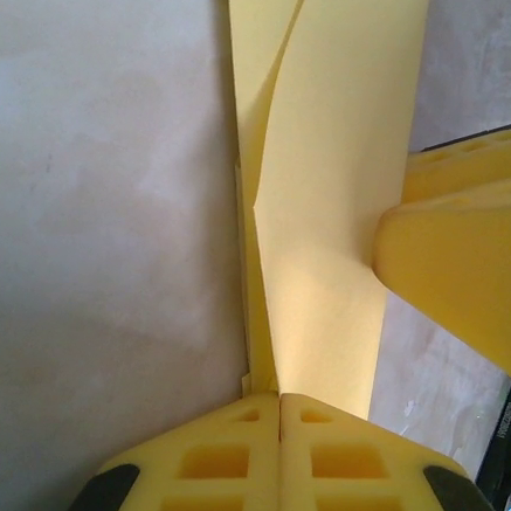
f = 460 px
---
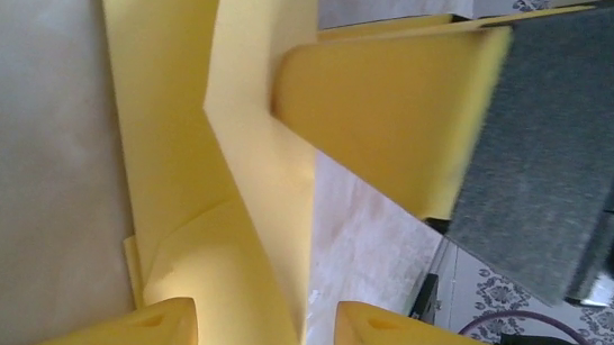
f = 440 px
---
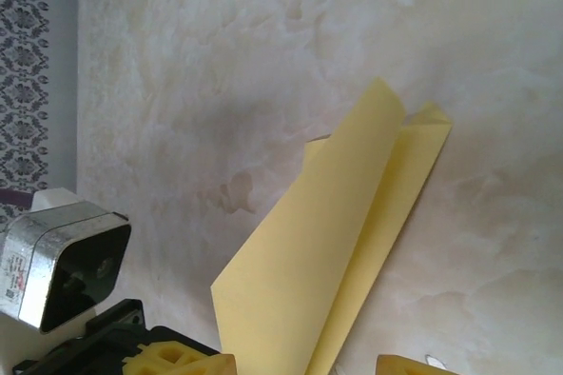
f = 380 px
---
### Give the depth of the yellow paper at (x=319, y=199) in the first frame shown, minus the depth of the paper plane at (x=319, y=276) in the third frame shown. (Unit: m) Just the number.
-0.039

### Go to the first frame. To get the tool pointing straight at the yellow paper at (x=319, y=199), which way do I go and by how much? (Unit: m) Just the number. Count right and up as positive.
(0.008, 0.040)

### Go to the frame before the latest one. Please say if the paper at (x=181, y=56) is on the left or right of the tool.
left

